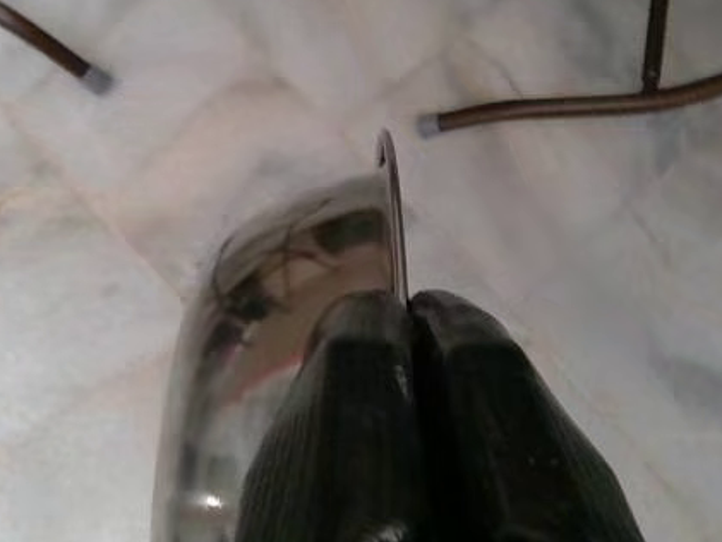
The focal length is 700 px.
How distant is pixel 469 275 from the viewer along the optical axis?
2.559ft

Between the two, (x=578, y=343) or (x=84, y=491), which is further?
(x=578, y=343)

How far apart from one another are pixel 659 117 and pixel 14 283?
2.494 ft

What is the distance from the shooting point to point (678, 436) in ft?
2.501

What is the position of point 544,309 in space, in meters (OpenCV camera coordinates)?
(0.205, 0.044, 0.782)

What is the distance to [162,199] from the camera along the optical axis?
74.8 cm

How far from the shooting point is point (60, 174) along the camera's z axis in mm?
739

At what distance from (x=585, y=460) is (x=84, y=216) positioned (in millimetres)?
737

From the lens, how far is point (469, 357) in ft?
0.235

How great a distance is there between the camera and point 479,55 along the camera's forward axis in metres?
0.846

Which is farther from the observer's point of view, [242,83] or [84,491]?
[242,83]

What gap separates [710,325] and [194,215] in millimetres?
598

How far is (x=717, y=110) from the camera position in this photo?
34.15 inches

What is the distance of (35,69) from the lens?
77.6 centimetres

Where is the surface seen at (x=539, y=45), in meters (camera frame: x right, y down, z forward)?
(0.219, -0.276, 0.856)

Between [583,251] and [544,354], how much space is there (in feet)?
0.435

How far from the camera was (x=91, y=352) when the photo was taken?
69.2 centimetres

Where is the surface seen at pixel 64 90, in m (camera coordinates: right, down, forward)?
(-0.332, -0.202, 0.773)

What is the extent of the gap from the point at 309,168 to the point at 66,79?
29.2 centimetres

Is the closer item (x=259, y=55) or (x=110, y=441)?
(x=110, y=441)

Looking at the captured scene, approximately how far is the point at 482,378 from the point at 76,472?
0.683 m
